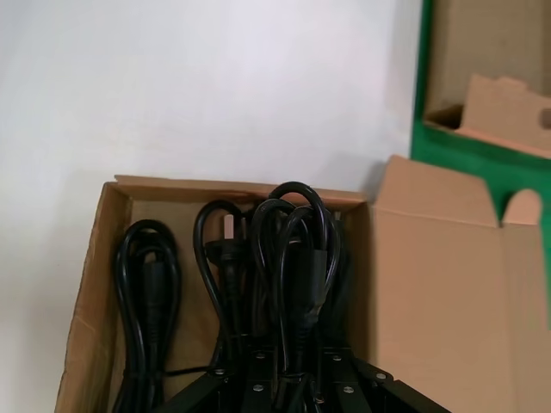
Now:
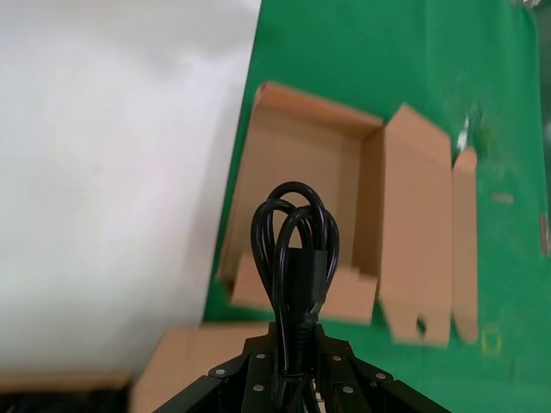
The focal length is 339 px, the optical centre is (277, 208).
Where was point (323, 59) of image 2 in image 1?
out of view
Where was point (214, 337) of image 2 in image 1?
[433, 178]
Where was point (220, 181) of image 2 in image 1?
[413, 16]
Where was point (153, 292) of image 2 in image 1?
[355, 132]
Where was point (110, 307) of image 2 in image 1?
[313, 143]
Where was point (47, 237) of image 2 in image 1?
[244, 63]
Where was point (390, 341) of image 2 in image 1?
out of view
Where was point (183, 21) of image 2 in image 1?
out of view
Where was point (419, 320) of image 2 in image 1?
out of view
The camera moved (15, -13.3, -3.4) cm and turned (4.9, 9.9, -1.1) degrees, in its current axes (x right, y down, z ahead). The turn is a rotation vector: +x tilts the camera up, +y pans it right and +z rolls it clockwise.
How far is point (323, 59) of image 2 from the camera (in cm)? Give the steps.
Same point in image 1: out of view, so can't triangulate
Depth by eye: about 51.7 cm
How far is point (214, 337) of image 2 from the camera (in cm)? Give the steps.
Same point in image 1: (433, 178)
Lens distortion: small
With the camera's turn undone = (433, 178) rotated by (-4.9, -9.9, 1.1) degrees = (366, 210)
Parallax in x = 366 - 214 = 152 px
Pixels from centre = 366 - 277 = 89 px
Depth = (focal length * move right - pixels from centre * move ahead) / parallax = (339 * 15 - 89 * (-3.4)) / 152 = (5085 - (-302.6)) / 152 = 5387.6 / 152 = 35.4 cm
